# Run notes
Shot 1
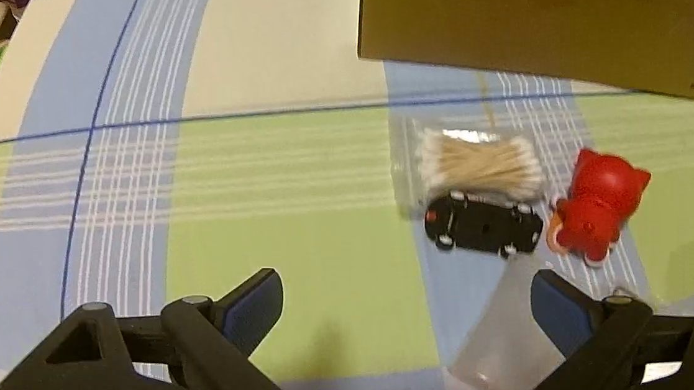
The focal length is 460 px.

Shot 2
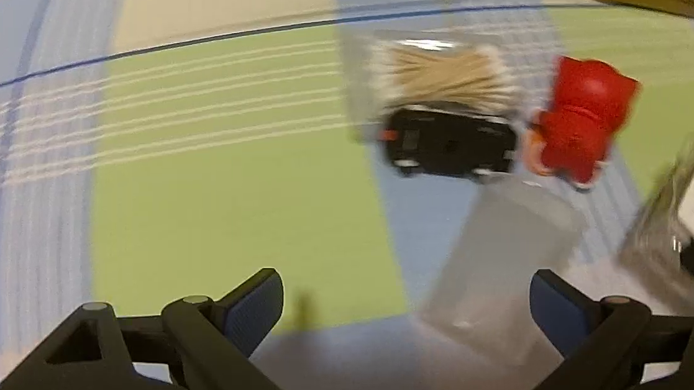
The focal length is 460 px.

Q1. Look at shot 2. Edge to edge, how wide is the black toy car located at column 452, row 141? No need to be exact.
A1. 32 mm

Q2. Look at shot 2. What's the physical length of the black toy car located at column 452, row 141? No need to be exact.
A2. 65 mm

